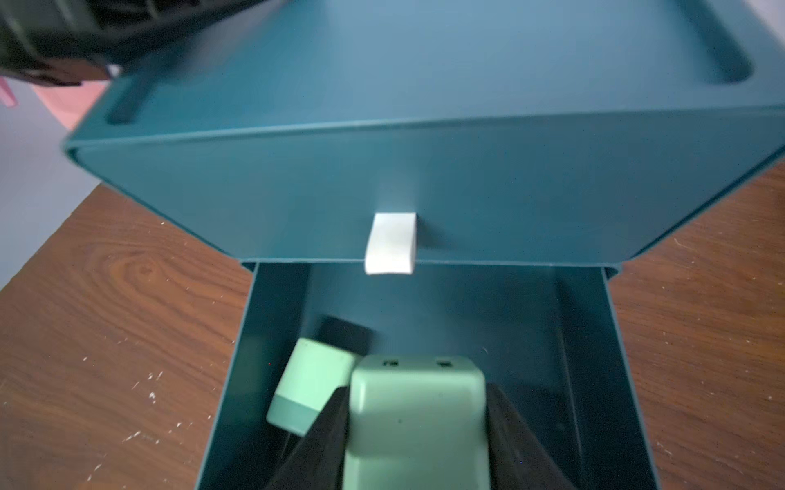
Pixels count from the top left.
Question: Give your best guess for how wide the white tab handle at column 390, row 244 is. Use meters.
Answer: 0.015 meters.

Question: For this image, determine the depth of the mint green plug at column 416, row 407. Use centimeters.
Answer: 7.8 centimeters.

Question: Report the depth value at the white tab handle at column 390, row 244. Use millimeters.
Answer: 85 millimeters.

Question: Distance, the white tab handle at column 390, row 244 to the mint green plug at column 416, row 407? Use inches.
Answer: 1.7 inches.

